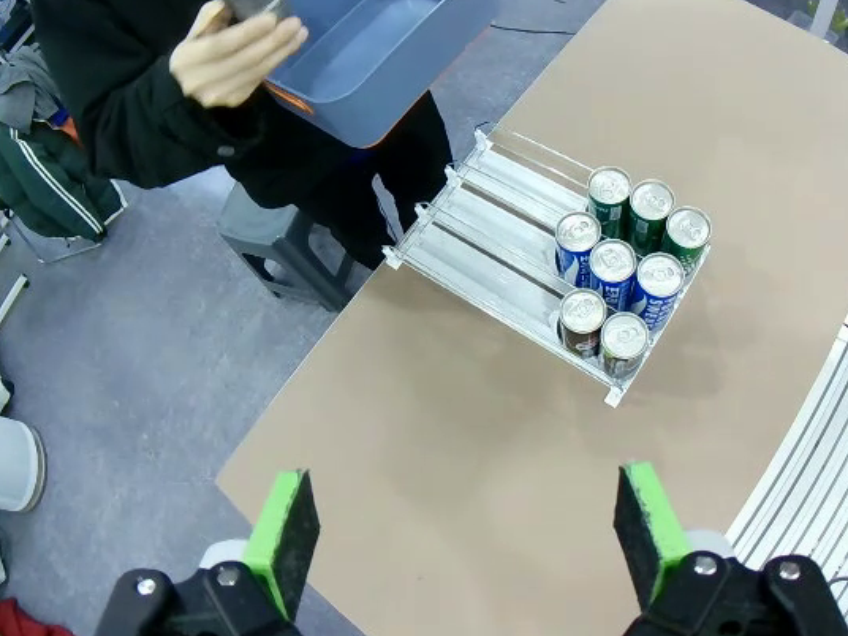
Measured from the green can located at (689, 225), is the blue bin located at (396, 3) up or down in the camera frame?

Up.

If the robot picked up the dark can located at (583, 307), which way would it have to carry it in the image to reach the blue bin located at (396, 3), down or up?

Up.

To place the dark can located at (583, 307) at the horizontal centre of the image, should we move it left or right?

Left.

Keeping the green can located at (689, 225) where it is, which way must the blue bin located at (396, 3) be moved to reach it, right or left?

Right.

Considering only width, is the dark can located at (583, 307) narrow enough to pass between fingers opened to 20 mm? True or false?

False.

